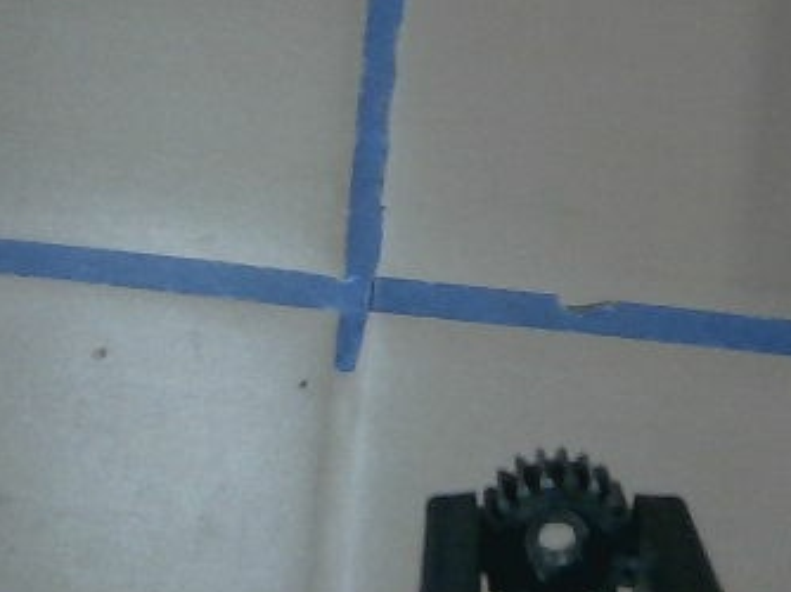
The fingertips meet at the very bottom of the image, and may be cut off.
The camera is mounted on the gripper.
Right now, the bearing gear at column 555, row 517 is 0.8 in from the gripper tips.
